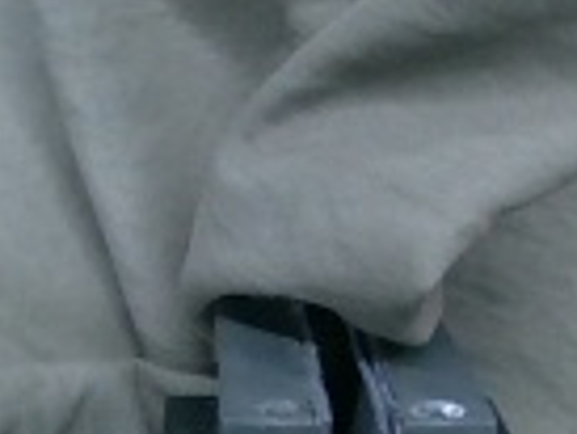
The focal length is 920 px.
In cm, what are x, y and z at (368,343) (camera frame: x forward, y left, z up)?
(9.1, -0.8, -1.3)

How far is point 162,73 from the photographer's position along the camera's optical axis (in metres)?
0.133

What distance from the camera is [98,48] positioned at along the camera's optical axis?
13.2 centimetres

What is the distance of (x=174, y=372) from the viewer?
0.366ft

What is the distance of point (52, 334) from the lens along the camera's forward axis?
0.114 metres

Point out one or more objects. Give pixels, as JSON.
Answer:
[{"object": "cloth", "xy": [364, 233]}]

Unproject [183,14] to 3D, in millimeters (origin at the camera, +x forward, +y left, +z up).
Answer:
(140, 16, 30)

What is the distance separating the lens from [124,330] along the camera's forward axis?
0.116m

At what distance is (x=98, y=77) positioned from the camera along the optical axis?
0.426ft

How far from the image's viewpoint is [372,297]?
3.53 inches

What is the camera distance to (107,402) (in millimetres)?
110
